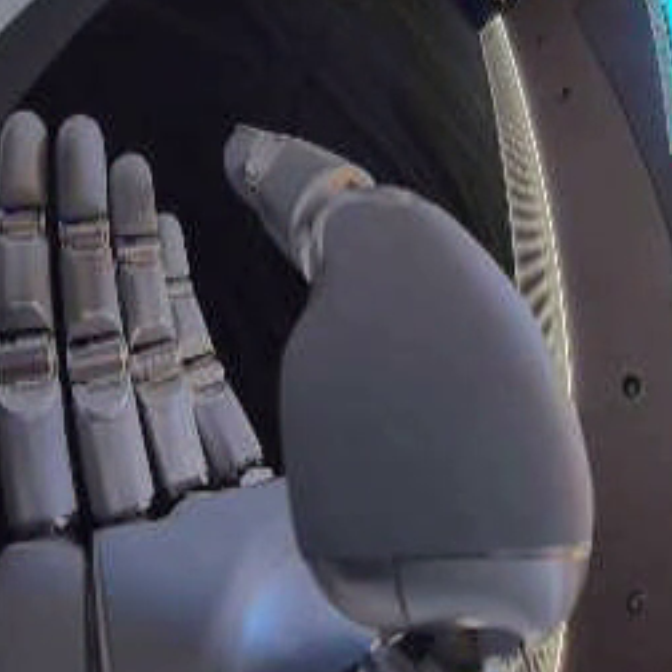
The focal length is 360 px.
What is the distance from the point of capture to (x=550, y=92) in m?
1.858

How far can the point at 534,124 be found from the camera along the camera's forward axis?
1.938m

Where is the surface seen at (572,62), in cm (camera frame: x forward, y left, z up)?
(172.9, -152.4, 126.6)

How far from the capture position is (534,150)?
1915mm

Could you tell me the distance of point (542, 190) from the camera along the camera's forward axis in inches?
72.16

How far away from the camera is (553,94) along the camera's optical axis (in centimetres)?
183.6

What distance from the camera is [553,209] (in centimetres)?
175.7

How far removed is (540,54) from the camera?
1.944 m

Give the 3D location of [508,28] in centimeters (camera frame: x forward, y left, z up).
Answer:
(221.2, -140.7, 181.5)

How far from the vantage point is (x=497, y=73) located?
7.274 feet

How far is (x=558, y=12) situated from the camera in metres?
1.821
